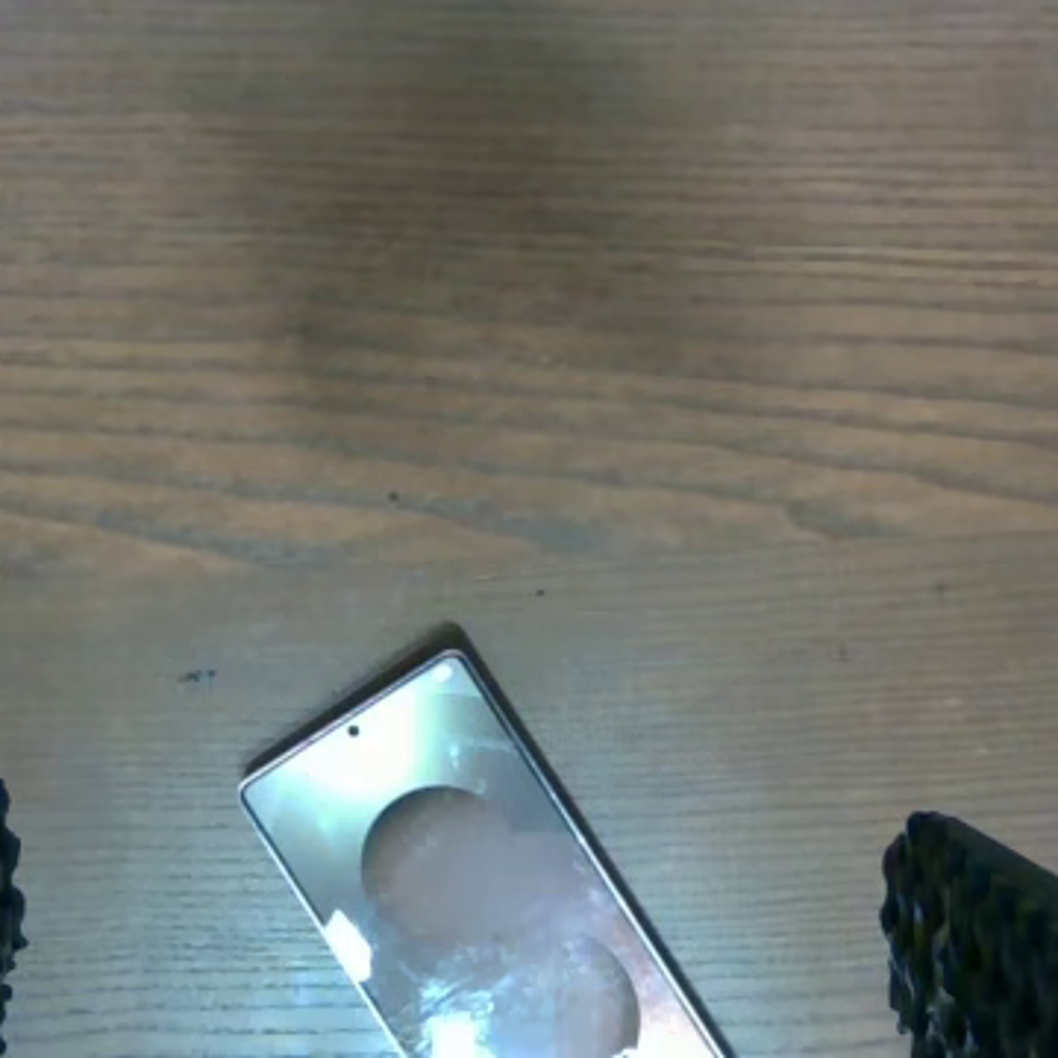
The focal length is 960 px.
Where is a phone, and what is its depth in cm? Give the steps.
Position in the image: (483, 927)
Edges: (357, 985), (588, 840)
Span in pixels = √((588 - 357)² + (985 - 840)²) = 273 px
Actual span ≈ 7.9 cm
Distance = focal length × actual span / span in pixels = 960 × 7.9 / 273 = 27.8 cm
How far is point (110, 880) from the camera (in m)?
0.28
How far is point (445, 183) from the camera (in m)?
0.29
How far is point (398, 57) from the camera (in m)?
0.30
